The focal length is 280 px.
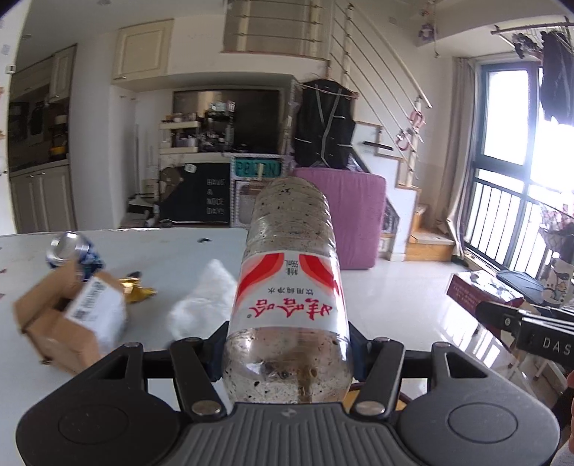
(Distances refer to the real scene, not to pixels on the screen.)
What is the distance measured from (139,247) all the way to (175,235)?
0.099 metres

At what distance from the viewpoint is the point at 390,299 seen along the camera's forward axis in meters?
1.800

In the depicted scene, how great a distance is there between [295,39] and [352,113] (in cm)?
74.8

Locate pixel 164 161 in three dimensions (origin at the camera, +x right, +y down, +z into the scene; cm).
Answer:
(-97.9, -59.2, 203.4)

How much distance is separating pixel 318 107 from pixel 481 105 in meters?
1.878

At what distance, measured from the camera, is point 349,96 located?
1.895 metres

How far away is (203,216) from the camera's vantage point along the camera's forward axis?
2.201 meters

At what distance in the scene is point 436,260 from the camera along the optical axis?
2.481m

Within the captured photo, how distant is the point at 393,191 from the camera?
87.60 inches

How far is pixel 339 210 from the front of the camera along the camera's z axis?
2.022m

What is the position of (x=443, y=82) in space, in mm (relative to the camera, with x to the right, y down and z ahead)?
(1682, -1701, 2344)

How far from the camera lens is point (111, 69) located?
1.596 m

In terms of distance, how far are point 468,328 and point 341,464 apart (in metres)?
1.969

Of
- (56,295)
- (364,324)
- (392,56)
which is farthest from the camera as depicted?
(392,56)

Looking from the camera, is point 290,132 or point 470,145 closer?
point 290,132

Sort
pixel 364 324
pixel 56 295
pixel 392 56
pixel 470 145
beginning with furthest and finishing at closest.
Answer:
pixel 470 145, pixel 392 56, pixel 364 324, pixel 56 295

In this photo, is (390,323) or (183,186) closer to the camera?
(390,323)

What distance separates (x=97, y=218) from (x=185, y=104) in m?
1.267

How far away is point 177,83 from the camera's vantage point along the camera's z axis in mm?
1981

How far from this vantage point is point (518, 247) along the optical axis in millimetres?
1833

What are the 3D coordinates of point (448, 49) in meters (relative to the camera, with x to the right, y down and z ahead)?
(1.665, -1.997, 2.062)

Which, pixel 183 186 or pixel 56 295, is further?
pixel 183 186

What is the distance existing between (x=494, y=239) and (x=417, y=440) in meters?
2.861
